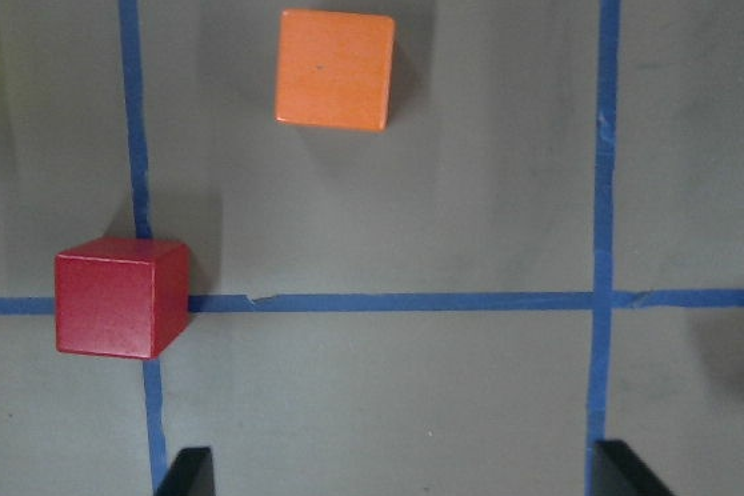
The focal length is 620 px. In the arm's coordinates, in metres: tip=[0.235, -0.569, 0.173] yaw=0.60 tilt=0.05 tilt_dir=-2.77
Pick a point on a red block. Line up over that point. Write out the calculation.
Red block: at (123, 290)
Going straight down, the gripper lands at: (392, 311)
Offset right in the image: about -0.125 m
Offset up in the image: about 0.023 m
Image right, in the arm's axes = (cos(yaw), sin(yaw)) = (cos(0.60), sin(0.60)) = (0.825, 0.565)
Image up, in the arm's axes = (-sin(yaw), cos(yaw)) = (-0.565, 0.825)
Move = offset right * image right + offset up * image up = -0.125 * (0.825, 0.565) + 0.023 * (-0.565, 0.825) = (-0.116, -0.052) m
Goal = tip + move = (0.235, -0.569) + (-0.116, -0.052) = (0.119, -0.621) m
Length of the move = sqrt((-0.116)^2 + (-0.052)^2) = 0.127 m
Lined up before the move (within 0.02 m)? 0.127 >= 0.02, so no
